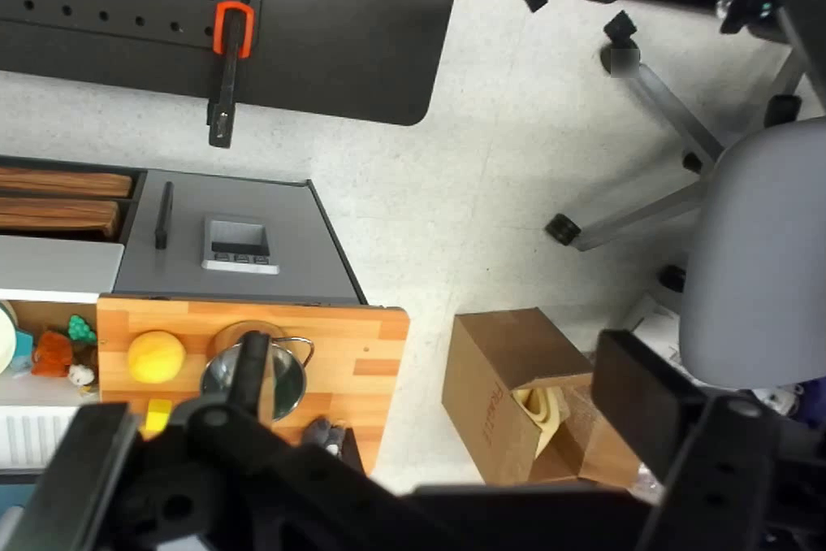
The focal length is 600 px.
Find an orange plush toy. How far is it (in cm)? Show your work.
Pixel: (53, 354)
Edge pixels: (50, 376), (55, 333)
Span in the image = √((55 − 50)² + (376 − 333)²) = 43 px
Physical span ≈ 5.8 cm
Depth = focal length × physical span / span in the image = 600 × 5.8 / 43 = 80.9 cm
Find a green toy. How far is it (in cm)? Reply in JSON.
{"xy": [81, 334], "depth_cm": 79.3}
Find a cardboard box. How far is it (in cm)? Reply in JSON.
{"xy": [511, 352], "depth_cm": 136.8}
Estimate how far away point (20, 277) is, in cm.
71.8
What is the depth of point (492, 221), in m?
1.394
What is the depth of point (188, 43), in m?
0.483
